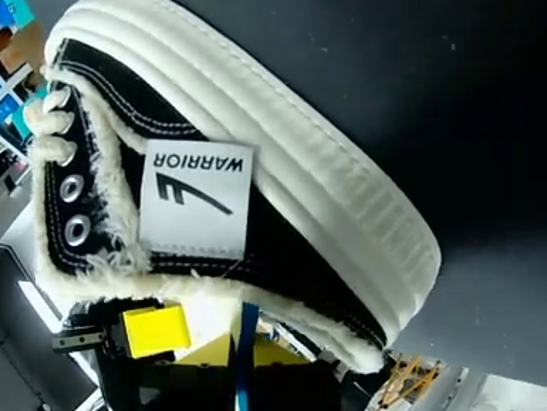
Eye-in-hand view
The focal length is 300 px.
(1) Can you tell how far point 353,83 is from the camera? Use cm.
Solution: 7.9
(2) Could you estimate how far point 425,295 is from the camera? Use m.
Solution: 0.092
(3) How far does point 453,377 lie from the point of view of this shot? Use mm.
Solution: 1391
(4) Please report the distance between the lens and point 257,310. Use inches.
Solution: 3.4
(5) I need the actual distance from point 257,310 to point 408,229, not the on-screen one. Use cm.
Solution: 5.4
